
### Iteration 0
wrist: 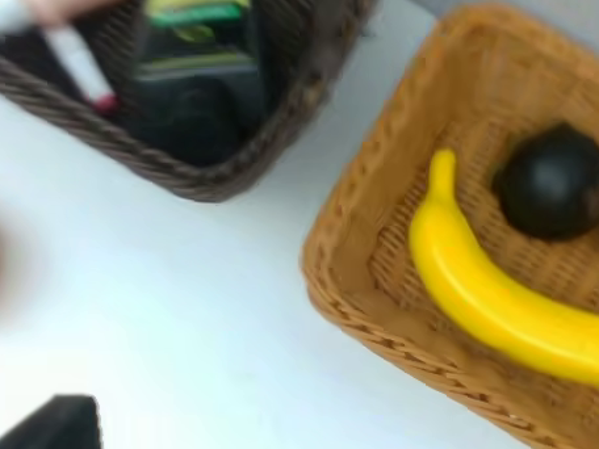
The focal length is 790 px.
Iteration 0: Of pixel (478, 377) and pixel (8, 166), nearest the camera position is pixel (478, 377).

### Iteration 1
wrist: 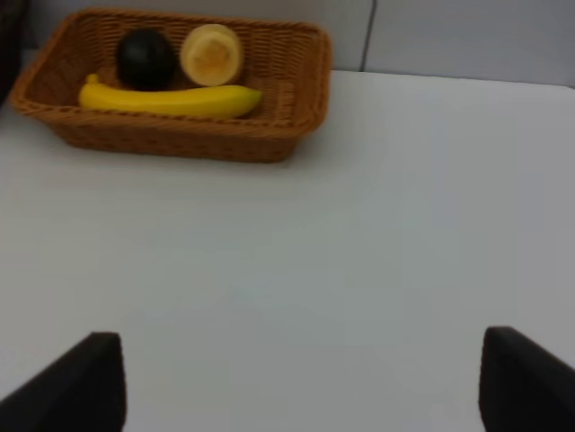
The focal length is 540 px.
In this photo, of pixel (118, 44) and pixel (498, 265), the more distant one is pixel (118, 44).
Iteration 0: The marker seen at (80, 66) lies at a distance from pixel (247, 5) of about 10.2 cm.

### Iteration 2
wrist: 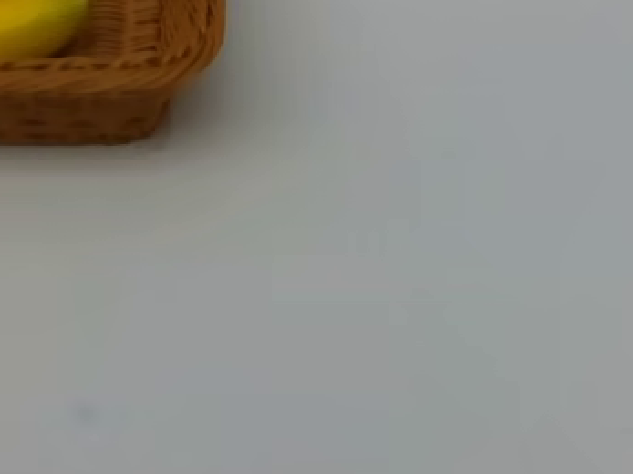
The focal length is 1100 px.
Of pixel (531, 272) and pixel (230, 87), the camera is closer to pixel (531, 272).
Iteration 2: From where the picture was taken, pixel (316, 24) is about 61.7 cm away.
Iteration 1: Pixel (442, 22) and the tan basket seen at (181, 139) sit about 31.4 cm from each other.
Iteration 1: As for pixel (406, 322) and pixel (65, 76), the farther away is pixel (65, 76).
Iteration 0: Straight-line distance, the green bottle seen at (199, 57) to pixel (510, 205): 18.6 cm.
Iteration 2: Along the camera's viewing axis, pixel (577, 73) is 59.7 cm out.
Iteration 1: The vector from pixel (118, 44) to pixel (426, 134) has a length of 34.5 cm.
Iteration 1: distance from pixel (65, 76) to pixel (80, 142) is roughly 8.4 cm
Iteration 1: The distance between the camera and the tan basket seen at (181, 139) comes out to 52.1 cm.
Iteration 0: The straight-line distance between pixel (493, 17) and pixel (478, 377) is 19.2 cm.
